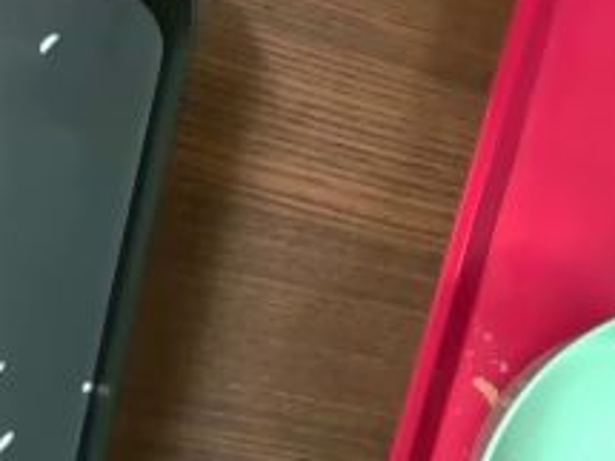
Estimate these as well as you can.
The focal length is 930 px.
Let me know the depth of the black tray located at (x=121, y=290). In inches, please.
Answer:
9.9 in.
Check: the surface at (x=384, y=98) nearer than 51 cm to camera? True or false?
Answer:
True.
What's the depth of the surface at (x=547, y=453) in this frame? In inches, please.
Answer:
10.4 in.
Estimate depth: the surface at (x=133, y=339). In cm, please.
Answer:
26.1 cm.
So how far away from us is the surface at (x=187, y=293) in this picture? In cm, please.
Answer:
26.4 cm.
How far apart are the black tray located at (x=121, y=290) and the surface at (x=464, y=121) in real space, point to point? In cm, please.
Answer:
10.9 cm.
